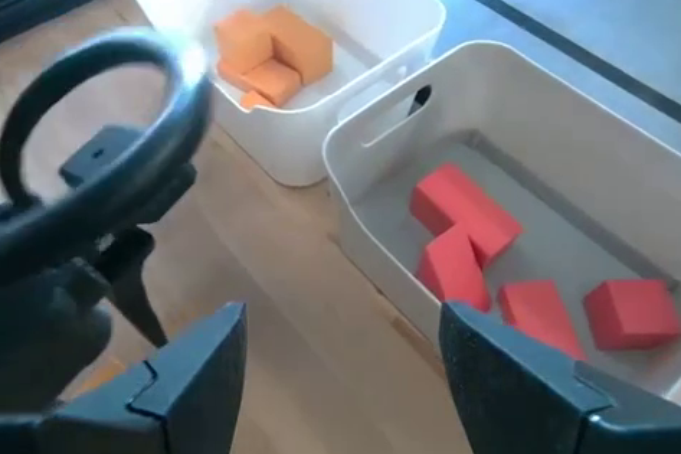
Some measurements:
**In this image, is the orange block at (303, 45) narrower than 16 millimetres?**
No

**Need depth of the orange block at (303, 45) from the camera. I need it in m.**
0.352 metres

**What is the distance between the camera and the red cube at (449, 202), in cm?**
27.8 centimetres

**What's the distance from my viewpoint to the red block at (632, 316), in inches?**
9.4 inches

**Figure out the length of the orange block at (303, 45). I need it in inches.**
2.6 inches

